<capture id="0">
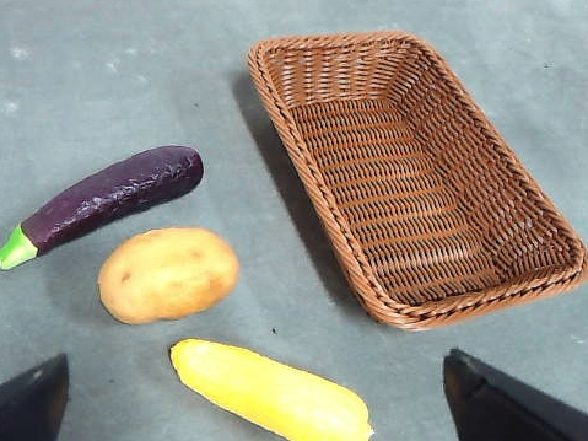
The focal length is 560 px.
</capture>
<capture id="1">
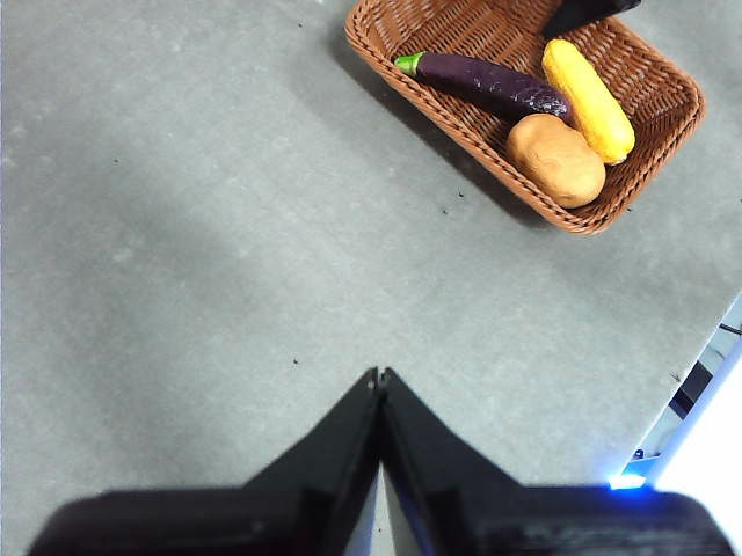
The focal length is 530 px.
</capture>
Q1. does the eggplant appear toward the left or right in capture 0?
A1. Left.

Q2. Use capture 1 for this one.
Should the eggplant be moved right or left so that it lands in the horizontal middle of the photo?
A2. Left.

